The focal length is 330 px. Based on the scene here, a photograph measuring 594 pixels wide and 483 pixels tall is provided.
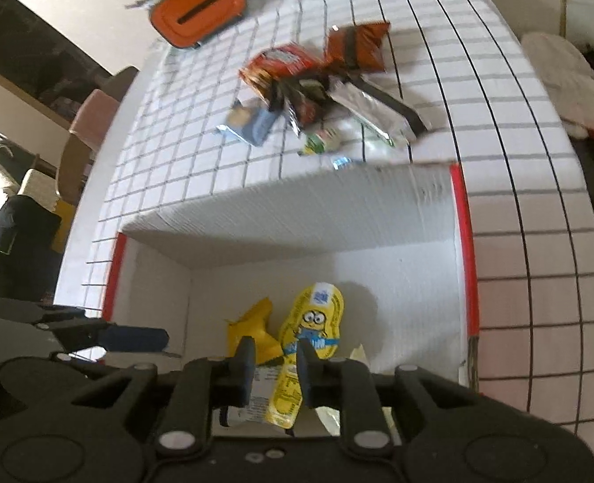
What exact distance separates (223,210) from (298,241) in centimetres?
7.1

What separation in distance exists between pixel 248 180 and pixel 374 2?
1.246 ft

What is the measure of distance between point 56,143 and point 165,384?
2.424 metres

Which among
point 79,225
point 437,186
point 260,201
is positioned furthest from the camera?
point 79,225

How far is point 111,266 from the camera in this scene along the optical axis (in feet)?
0.856

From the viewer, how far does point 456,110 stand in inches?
11.69

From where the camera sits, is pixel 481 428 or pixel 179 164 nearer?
pixel 481 428

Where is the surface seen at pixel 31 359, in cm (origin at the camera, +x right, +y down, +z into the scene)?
(-11.5, 4.9, 10.2)

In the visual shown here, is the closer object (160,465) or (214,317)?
(160,465)

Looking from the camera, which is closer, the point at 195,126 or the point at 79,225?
the point at 195,126

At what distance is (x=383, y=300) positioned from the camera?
258 mm

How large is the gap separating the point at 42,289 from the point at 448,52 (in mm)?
1982

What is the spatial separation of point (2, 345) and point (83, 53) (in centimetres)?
345.3

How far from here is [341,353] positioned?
10.07 inches

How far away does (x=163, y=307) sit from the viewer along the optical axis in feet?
1.005

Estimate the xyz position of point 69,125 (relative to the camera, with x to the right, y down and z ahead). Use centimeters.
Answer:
(-161.1, -87.7, 185.4)

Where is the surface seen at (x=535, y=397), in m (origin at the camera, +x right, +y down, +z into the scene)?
(0.181, 0.110, 0.177)

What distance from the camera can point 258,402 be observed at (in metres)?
0.246

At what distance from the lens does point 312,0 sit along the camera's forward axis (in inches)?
19.77

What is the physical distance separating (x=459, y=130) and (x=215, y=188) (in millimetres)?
288

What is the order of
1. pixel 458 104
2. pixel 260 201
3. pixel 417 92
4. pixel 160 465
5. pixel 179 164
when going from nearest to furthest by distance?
pixel 160 465
pixel 260 201
pixel 458 104
pixel 417 92
pixel 179 164

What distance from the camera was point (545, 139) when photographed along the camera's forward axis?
243mm

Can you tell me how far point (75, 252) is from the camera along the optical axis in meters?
0.510
